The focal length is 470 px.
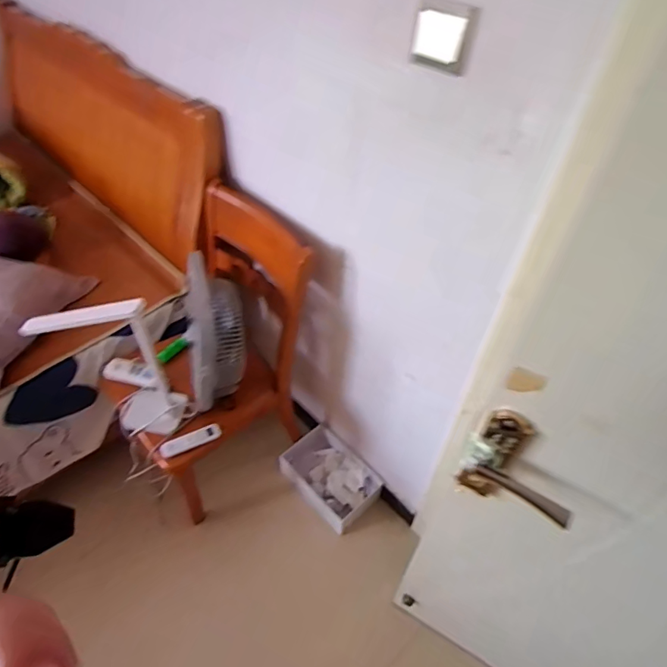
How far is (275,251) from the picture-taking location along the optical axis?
1.352 m

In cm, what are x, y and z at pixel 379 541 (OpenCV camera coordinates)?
(13.3, 61.6, 143.2)

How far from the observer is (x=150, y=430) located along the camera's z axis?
122.8 centimetres

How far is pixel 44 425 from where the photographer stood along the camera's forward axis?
135.9 cm

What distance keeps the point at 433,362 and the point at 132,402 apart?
2.684 feet

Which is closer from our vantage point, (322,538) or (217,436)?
(217,436)

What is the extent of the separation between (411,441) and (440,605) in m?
0.417

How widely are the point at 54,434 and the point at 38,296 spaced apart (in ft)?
1.361

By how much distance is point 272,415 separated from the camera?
156.9cm

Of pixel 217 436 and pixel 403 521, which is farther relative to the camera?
pixel 403 521

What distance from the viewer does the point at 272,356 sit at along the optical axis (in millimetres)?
1275

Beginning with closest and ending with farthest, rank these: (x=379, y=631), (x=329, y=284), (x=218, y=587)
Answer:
(x=329, y=284) → (x=379, y=631) → (x=218, y=587)

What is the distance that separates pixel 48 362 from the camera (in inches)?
50.76

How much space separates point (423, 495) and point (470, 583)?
24.0 centimetres

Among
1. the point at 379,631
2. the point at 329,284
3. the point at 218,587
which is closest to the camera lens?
the point at 329,284

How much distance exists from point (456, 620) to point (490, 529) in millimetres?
243

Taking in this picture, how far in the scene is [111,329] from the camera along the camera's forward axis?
1356 millimetres

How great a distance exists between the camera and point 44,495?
4.602ft

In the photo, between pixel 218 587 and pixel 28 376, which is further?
pixel 218 587

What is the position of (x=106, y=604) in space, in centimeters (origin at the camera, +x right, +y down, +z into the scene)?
(-67.6, 80.0, 139.0)

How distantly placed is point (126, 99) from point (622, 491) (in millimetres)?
1599

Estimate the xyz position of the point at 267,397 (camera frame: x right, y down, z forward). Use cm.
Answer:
(-19.0, 17.9, 133.7)

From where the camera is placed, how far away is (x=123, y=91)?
1.429 meters
